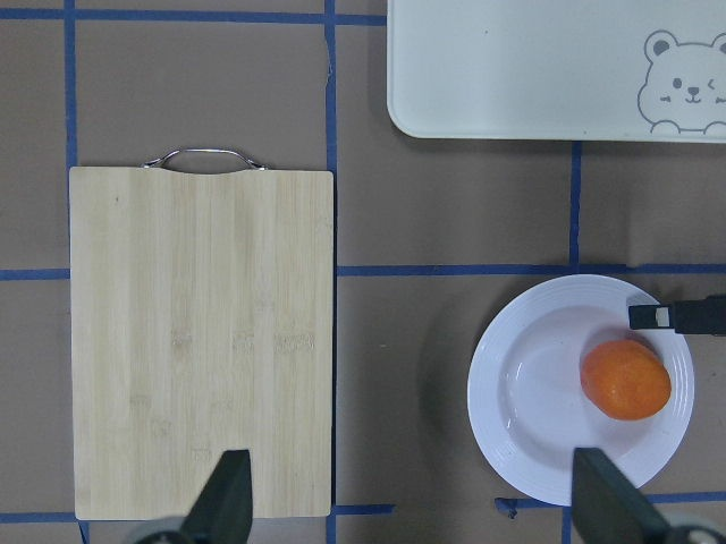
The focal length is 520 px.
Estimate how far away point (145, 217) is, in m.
0.48
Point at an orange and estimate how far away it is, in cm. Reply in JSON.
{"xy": [624, 379], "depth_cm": 46.4}
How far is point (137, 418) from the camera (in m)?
0.49
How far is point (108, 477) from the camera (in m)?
0.49
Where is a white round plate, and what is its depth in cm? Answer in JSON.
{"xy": [533, 414], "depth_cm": 52.4}
